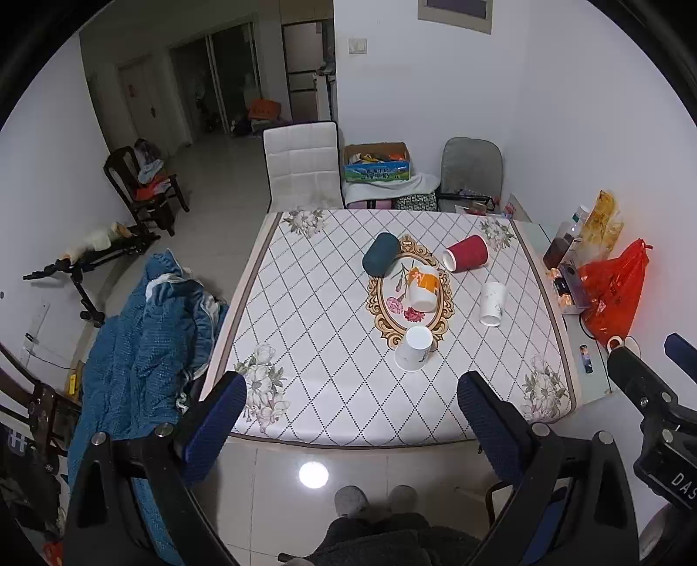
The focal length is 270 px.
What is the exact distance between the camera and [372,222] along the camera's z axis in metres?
0.827

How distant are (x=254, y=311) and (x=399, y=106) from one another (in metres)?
1.289

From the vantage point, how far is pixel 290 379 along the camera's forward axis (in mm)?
529

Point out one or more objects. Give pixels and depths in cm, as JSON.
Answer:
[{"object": "tablecloth", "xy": [314, 331], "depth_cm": 59.9}]

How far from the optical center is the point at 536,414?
44.3 centimetres

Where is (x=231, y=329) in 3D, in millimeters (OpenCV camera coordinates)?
(-290, 82, 604)

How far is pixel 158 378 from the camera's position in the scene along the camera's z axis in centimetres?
79.6

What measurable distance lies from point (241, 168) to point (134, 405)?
2.838 m

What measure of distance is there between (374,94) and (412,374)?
4.478 feet

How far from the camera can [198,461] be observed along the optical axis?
0.214 feet

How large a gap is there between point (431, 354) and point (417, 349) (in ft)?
0.338

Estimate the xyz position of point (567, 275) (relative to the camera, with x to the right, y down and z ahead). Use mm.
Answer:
(638, -60, 593)

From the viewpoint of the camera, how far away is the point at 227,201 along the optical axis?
2306 mm

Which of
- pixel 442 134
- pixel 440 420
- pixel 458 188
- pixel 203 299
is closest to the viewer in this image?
pixel 440 420

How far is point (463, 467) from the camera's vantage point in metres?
0.967

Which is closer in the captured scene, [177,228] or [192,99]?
[177,228]

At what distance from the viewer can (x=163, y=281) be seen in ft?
2.954

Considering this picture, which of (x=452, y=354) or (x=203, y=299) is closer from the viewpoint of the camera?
(x=452, y=354)
